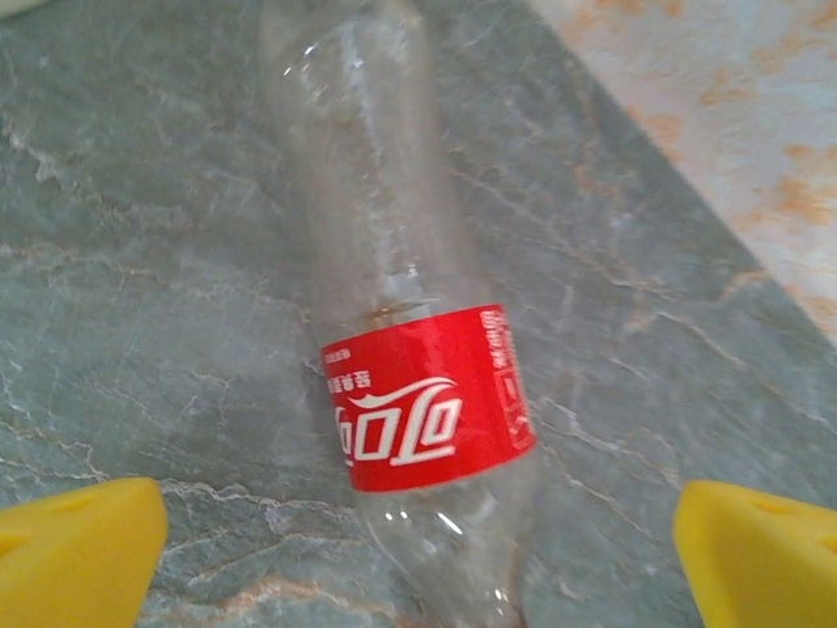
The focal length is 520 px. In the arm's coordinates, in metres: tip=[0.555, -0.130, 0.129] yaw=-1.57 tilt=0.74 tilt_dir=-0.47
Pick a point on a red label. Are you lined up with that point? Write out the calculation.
Red label: at (424, 416)
Going straight down, the gripper lands at: (339, 471)
Error right in the picture ≈ 0.017 m
Error up in the picture ≈ 0.016 m
Picture right, in the arm's axes = (cos(yaw), sin(yaw)) = (cos(-1.57), sin(-1.57)) = (0.001, -1.000)
Picture up, in the arm's axes = (-sin(yaw), cos(yaw)) = (1.000, 0.001)
Move = error right × picture right + error up × picture up = 0.017 × (0.001, -1.000) + 0.016 × (1.000, 0.001) = (0.016, -0.017) m
Target = tip + move = (0.555, -0.130) + (0.016, -0.017) = (0.571, -0.147) m
Distance to move = √(0.016² + (-0.017)²) = 0.023 m
Lined up (within 0.02 m)? 0.023 ≥ 0.02, so no
